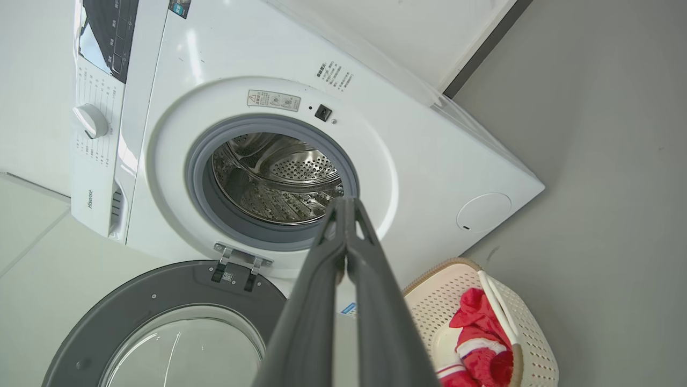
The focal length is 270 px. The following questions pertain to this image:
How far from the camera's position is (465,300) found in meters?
0.536

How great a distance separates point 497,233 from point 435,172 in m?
0.258

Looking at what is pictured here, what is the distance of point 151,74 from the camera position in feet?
1.246

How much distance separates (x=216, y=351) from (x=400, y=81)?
0.622 meters

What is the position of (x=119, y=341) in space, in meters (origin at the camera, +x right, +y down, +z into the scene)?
(-0.404, 0.274, 0.469)

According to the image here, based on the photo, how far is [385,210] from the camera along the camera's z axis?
1.849 ft

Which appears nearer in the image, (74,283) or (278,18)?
(278,18)

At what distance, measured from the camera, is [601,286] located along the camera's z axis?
403 mm

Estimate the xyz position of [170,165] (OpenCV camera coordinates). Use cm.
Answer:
(-31.5, -4.9, 48.9)

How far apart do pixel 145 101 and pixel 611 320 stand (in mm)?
783

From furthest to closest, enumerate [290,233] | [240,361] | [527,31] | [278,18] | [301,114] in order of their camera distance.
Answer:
[527,31] → [290,233] → [240,361] → [301,114] → [278,18]

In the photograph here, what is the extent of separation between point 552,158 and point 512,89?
0.286 metres

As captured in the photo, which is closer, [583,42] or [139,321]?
[139,321]

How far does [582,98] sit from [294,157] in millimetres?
776

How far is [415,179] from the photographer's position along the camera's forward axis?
1.627 feet

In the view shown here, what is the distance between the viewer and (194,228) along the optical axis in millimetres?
596

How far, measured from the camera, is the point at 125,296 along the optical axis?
1.630ft

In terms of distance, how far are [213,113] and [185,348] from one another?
0.447 meters

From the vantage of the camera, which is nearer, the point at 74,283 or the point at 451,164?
the point at 451,164

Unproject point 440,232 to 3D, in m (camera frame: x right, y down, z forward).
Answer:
(0.221, 0.090, 0.586)

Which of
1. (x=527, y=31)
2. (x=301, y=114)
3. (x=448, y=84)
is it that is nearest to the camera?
(x=301, y=114)

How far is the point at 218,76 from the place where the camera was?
1.251 feet

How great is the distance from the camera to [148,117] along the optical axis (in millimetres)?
419
